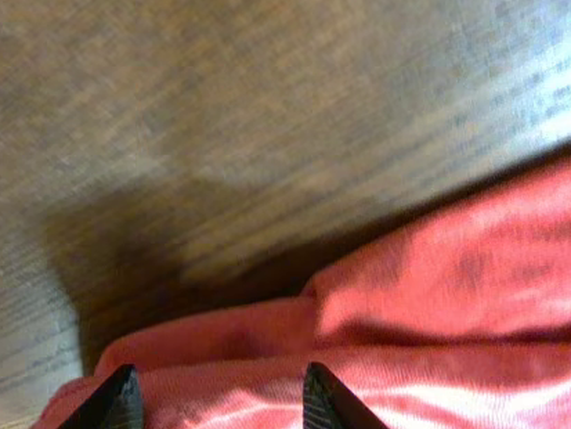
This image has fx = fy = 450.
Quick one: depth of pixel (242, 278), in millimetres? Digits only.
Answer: 120
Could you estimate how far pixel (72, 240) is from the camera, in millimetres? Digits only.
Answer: 109
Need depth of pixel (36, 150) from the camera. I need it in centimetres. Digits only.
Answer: 9.5
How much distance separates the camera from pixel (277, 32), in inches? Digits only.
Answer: 3.4
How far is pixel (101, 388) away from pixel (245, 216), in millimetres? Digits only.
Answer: 51
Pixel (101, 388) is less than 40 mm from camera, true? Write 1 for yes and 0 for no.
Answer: 0
